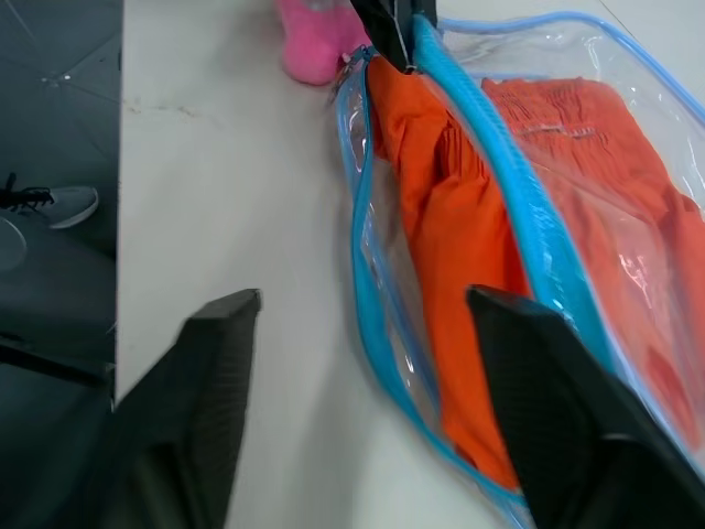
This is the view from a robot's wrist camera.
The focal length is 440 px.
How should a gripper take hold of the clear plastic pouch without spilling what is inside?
Grip it gently by its blue edging and keep the opening facing up.
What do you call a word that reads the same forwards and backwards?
A palindrome
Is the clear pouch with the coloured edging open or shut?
Open
Is the pink plush toy at (314, 44) less than 17 inches out from the lens?
yes
Find the distance between the spot at pixel (258, 125) and the pink plush toy at (314, 44). (Unit: inches) A rough figure will do. Tell me briefly.
Roughly 2 inches.
Depth to the spot at pixel (357, 143), please. (Unit: inches) A rough figure will do. Tell me briefly.
Around 9 inches.
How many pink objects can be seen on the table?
One
